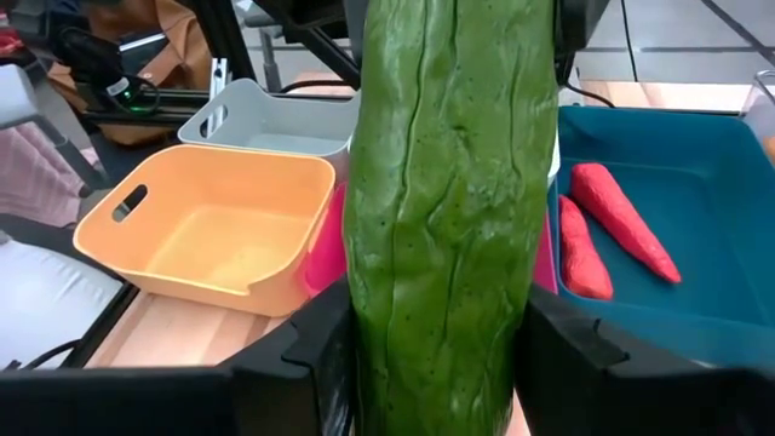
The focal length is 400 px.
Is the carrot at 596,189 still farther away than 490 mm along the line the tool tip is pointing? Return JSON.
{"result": false}
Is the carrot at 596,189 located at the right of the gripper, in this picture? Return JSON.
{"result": true}
